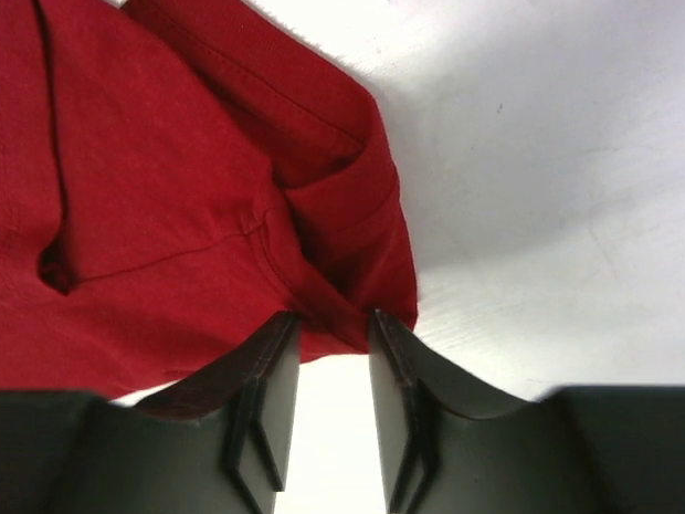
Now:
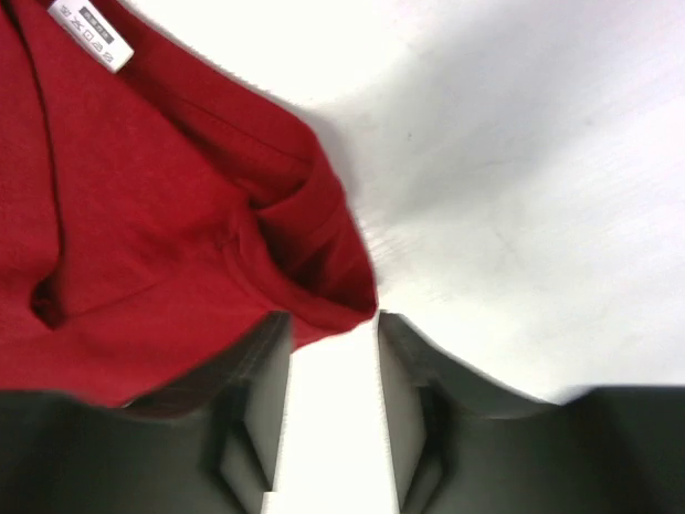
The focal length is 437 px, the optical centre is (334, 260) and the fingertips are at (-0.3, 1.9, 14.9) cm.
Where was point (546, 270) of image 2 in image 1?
[650, 286]
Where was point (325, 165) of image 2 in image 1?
[382, 141]
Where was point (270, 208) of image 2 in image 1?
[302, 188]
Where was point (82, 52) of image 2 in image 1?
out of view
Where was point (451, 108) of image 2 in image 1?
[561, 74]
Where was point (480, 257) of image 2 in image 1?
[566, 264]
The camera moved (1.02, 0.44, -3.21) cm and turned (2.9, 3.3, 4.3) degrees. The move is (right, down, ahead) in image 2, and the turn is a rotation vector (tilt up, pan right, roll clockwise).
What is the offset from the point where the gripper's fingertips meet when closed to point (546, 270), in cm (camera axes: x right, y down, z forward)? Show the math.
Same point in image 1: (650, 286)
Lens distortion: small
Corrected for the turn = (650, 286) rotated by (-2.9, -3.3, -4.3) degrees = (616, 285)
Parallax in x = 616 - 546 = 70 px
Pixels from centre = 616 - 334 = 282 px
Depth = (focal length × move right - pixels from centre × move ahead) / parallax = (437 × 1.02 - 282 × (-3.21)) / 70 = (445.74 - (-905.22)) / 70 = 1350.96 / 70 = 19.3 cm
Right of the camera = (x - centre x) × depth / focal length = (546 - 334) × 19.3 / 437 = 9.4 cm
Down from the camera = (y - centre y) × depth / focal length = (270 - 260) × 19.3 / 437 = 0.4 cm
From the fingertips = (right, down, depth) - fingertips = (9.4, 0.4, 19.3) - (-0.3, 1.9, 14.9) = (9.7, -1.5, 4.4) cm
Between the fingers? no
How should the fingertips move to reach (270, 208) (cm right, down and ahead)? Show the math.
Same point in image 1: (302, 188)
Lens distortion: small
Corrected for the turn = (302, 188) rotated by (-2.9, -3.3, -4.3) degrees = (272, 214)
Parallax in y = 214 - 208 = 6 px, too small to triangulate
Depth ≈ 16.7 cm
Right of the camera = (x - centre x) × depth / focal length = (270 - 334) × 16.7 / 437 = -2.4 cm
Down from the camera = (y - centre y) × depth / focal length = (208 - 260) × 16.7 / 437 = -2.0 cm
From the fingertips = (right, down, depth) - fingertips = (-2.4, -2.0, 16.7) - (-0.3, 1.9, 14.9) = (-2.1, -3.9, 1.8) cm
Between the fingers? no
